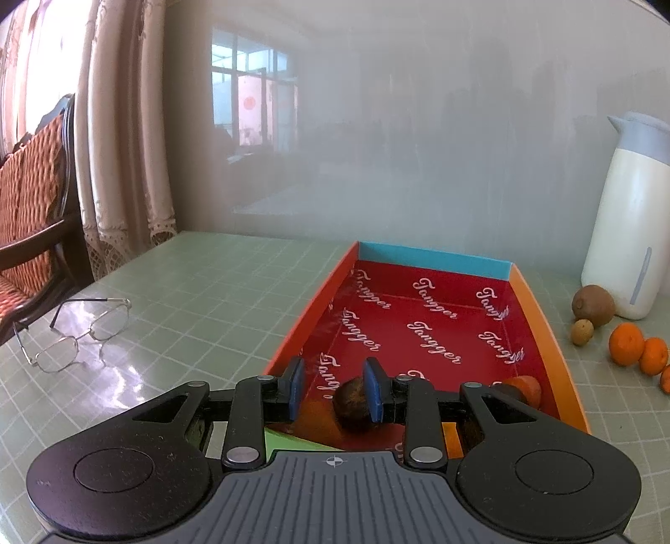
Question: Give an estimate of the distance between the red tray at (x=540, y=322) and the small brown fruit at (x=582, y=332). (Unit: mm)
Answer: approx. 100 millimeters

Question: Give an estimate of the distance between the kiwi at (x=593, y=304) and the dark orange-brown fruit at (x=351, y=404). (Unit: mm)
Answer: approx. 284 millimeters

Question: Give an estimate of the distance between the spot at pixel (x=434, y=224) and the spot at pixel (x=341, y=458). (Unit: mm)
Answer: approx. 433 millimeters

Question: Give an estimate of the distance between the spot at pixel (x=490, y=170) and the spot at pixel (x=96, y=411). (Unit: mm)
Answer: approx. 521 millimeters

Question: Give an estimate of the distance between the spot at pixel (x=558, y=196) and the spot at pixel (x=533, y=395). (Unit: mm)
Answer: approx. 347 millimeters

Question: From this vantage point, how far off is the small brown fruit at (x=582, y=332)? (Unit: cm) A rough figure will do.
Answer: approx. 23 centimeters

